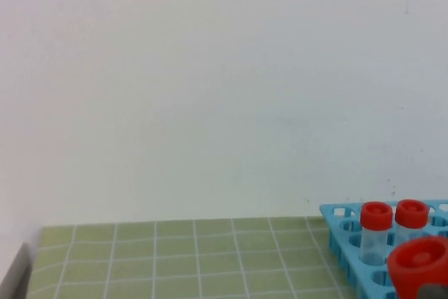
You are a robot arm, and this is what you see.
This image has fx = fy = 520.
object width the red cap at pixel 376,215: 2.9 centimetres
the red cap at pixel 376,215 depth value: 49.3 centimetres
